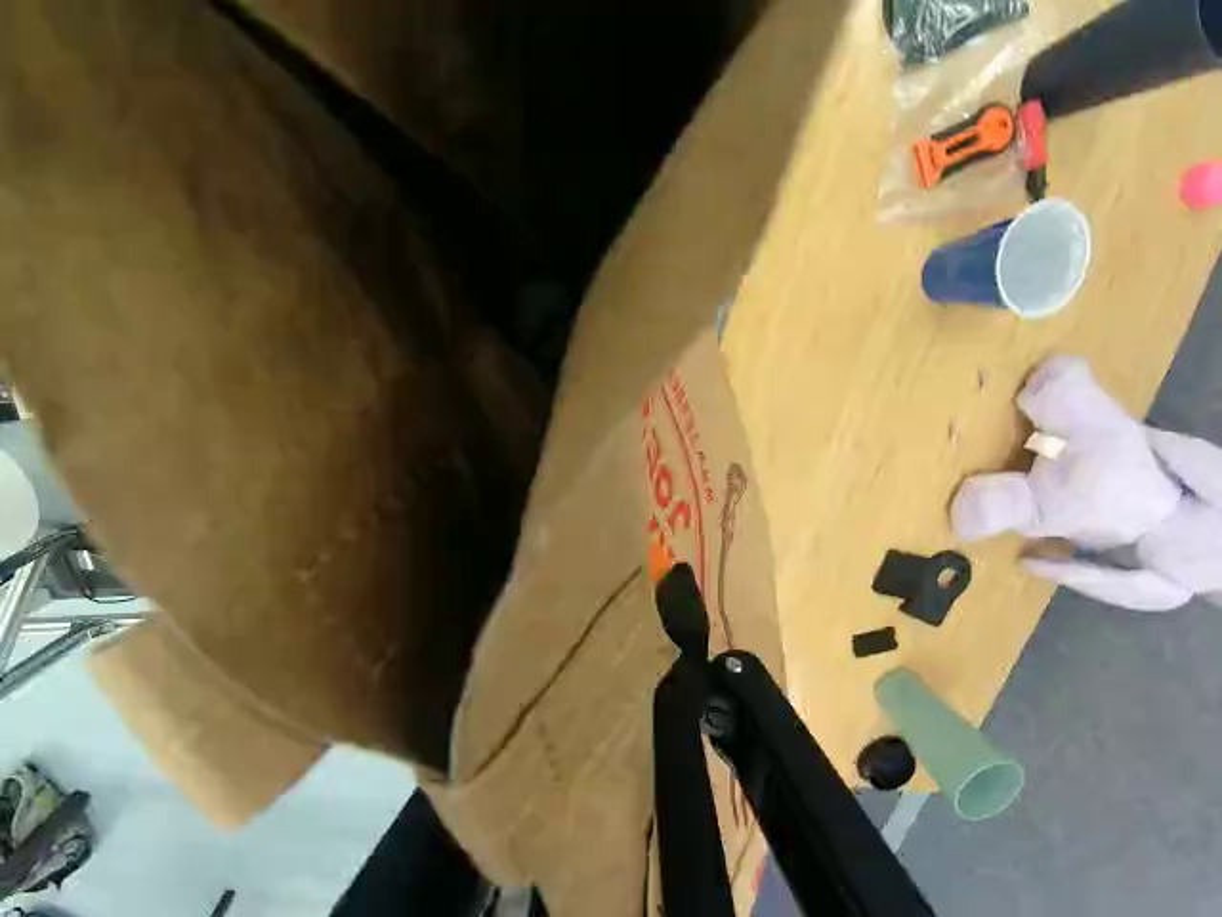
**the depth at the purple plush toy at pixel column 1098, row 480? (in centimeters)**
45.8 centimeters

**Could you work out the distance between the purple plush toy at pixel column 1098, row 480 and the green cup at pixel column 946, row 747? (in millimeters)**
342 millimeters

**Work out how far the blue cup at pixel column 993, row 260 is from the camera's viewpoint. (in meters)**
0.392 meters

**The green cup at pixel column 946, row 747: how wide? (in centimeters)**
7.7 centimeters

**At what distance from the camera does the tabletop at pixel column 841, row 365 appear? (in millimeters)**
510 millimeters

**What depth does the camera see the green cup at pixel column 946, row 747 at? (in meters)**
0.530 meters

